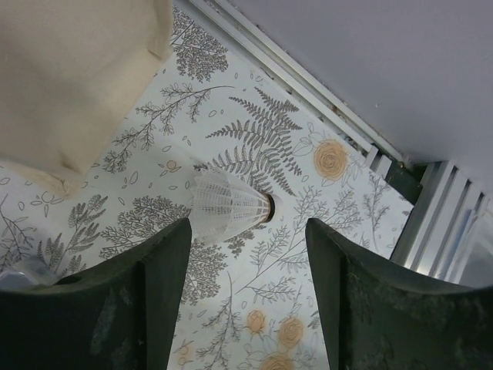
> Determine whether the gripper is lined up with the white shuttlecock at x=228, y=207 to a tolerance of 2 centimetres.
No
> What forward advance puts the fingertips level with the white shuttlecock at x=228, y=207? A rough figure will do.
5 centimetres
